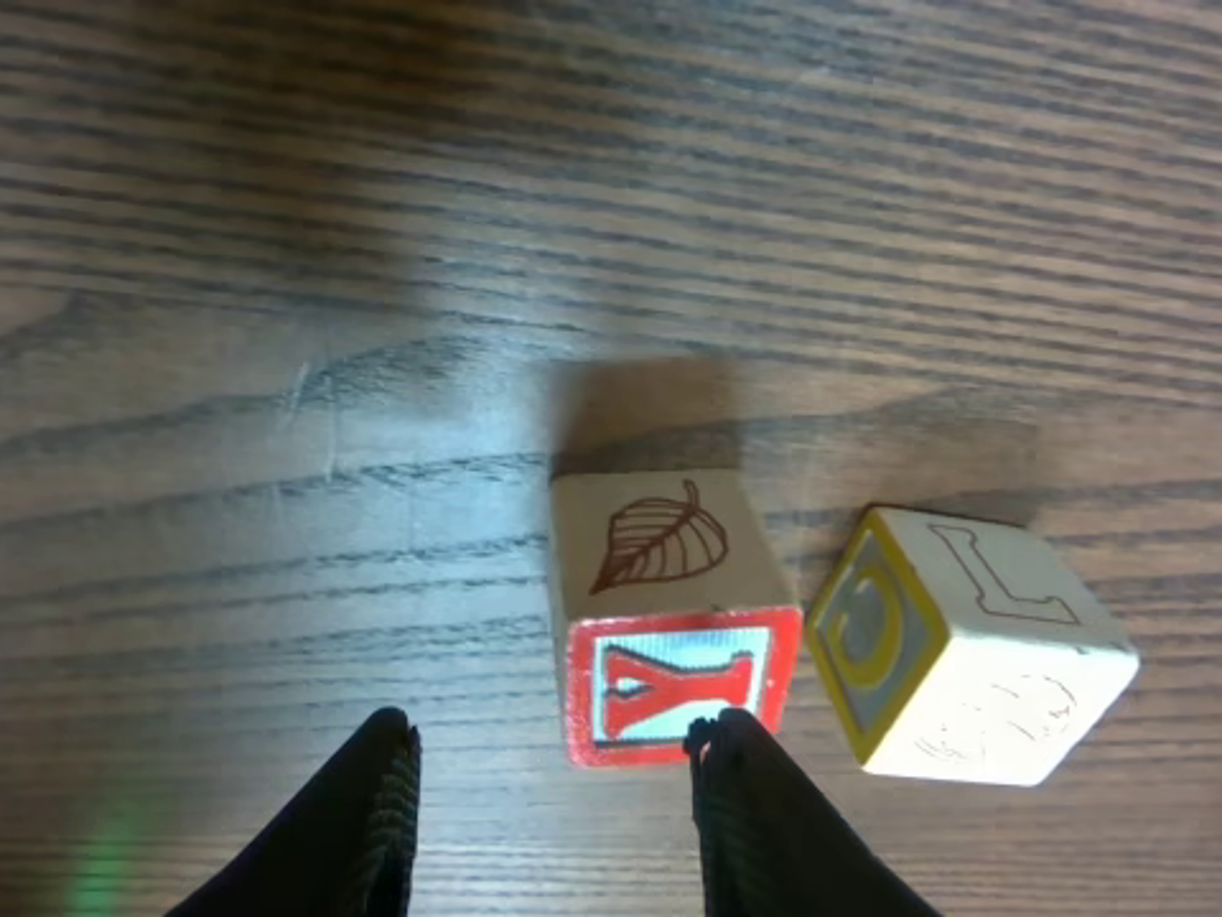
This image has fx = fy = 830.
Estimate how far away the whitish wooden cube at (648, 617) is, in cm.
10.1
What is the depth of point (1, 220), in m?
0.098
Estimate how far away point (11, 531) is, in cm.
12.4
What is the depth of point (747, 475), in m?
0.127
